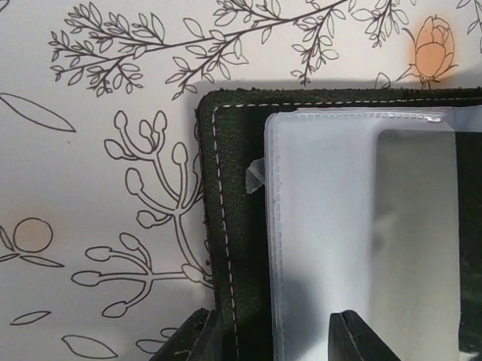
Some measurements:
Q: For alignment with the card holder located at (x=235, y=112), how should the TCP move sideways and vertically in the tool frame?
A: 1.0cm to the left, 4.5cm up
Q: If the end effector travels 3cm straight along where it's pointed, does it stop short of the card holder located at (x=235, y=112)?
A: No
